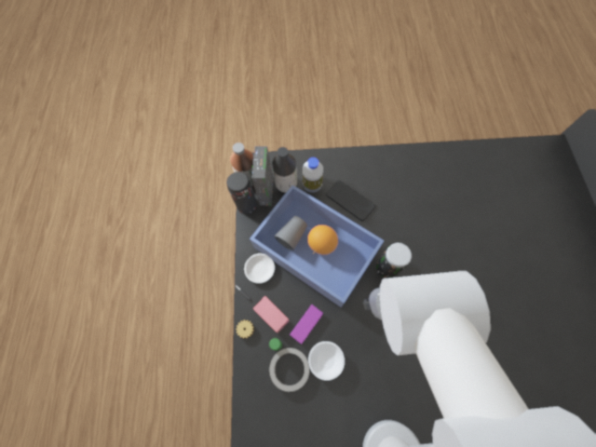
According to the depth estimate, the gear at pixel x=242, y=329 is 0.866 metres from the camera.
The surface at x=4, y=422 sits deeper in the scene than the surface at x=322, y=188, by 0.602 metres.
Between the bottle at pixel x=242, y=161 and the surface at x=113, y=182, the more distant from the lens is the surface at x=113, y=182.
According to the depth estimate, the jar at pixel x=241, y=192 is 0.891 metres from the camera.
